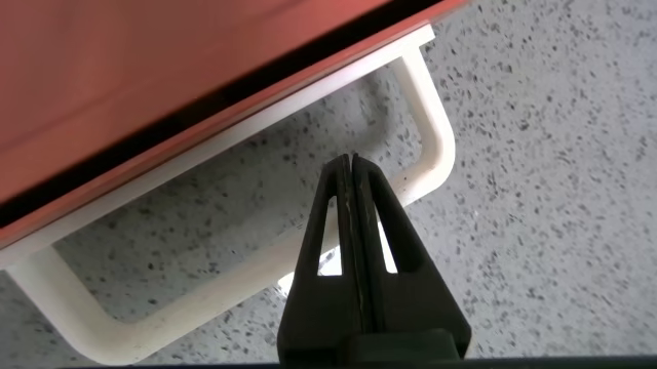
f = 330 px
Query: What's the distance from my viewpoint to the handle @ (436, 133)? Answer in a sentence.
Result: That's 4.8 inches.
Query: Looking from the camera, how much further away is point (536, 147) than point (222, 64)? Answer in a sentence.
Result: Depth difference is 4.2 inches.
Query: For this image, determine the depth of point (45, 334). Tell me briefly.
Result: About 5.7 inches.
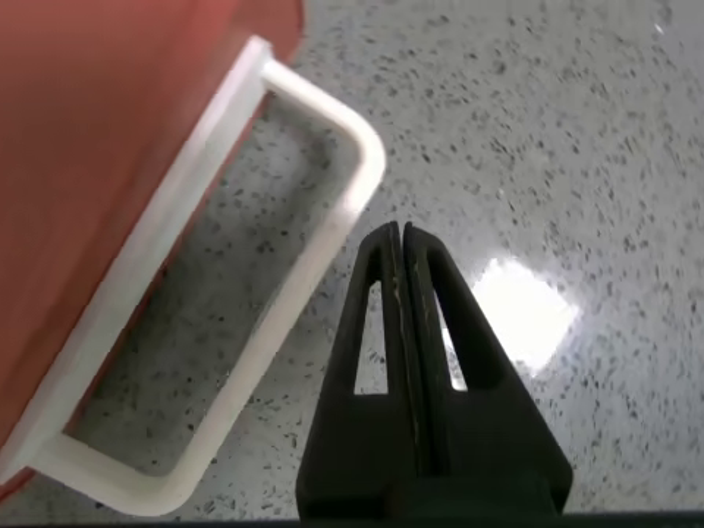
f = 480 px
Query: What's the distance from my viewpoint to point (74, 197)? Answer in a sentence.
Result: That's 4.5 inches.
Query: For this image, determine the depth of point (668, 255). Tell me briefly.
Result: About 8.2 inches.
